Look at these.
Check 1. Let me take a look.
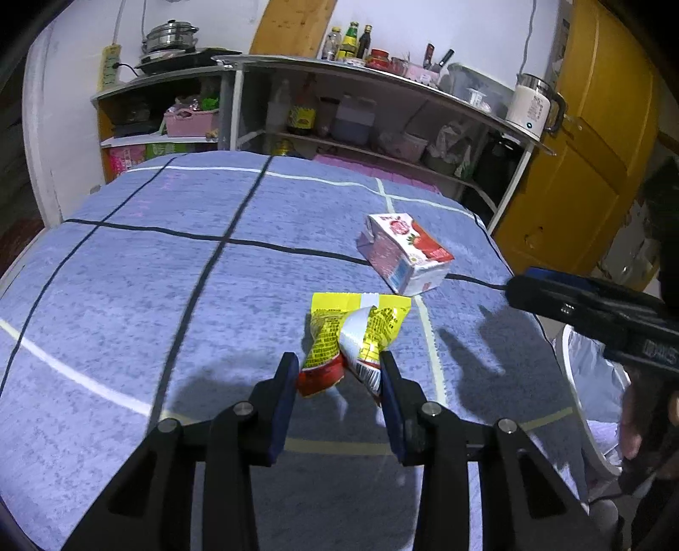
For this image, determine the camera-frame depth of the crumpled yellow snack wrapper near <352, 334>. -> 4.3 in
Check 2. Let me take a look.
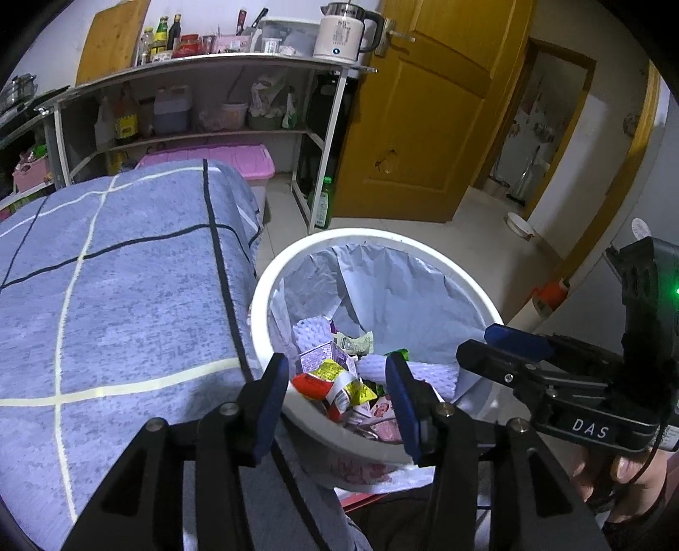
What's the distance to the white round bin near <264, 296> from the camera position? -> 7.9 in
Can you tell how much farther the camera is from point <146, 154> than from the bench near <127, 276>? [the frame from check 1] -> 24.2 in
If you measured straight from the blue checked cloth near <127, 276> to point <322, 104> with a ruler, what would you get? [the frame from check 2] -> 43.6 in
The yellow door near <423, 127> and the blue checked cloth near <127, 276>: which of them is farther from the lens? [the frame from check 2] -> The yellow door
